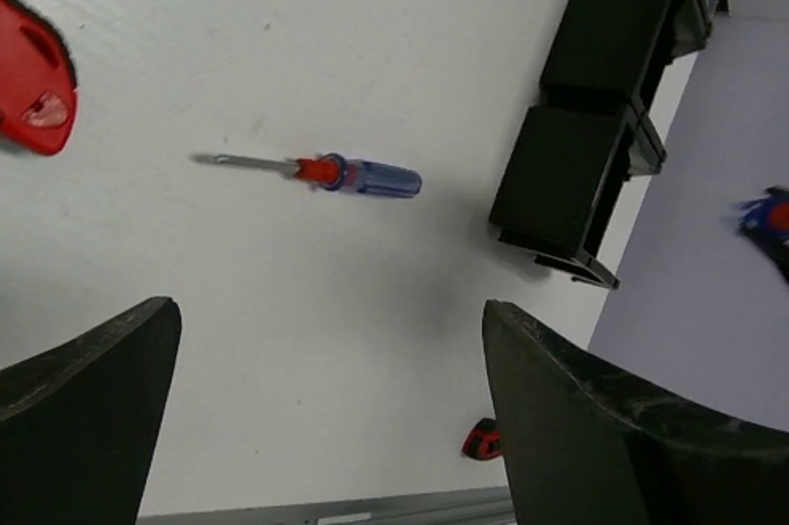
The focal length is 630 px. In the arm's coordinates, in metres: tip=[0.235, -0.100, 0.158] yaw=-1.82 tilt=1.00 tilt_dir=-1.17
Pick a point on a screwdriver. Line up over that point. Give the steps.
Screwdriver: pixel (336, 174)
Where the gripper would land: (46, 208)
Gap right in the picture ~ 0.143 m
Gap up in the picture ~ -0.011 m, ignoring height (the point only appears above the landing spot because of the viewpoint)
Picture right, in the arm's axes = (cos(yaw), sin(yaw)) = (cos(-1.82), sin(-1.82)) = (-0.247, -0.969)
Picture up, in the arm's axes = (-sin(yaw), cos(yaw)) = (0.969, -0.247)
Move = gap right * picture right + gap up * picture up = 0.143 * (-0.247, -0.969) + (-0.011) * (0.969, -0.247) = (-0.046, -0.136) m
New position = tip + move = (0.235, -0.100) + (-0.046, -0.136) = (0.189, -0.236) m
Length of the move = sqrt((-0.046)**2 + (-0.136)**2) = 0.144 m
Lined up already (within 0.02 m)? 0.144 >= 0.02, so no
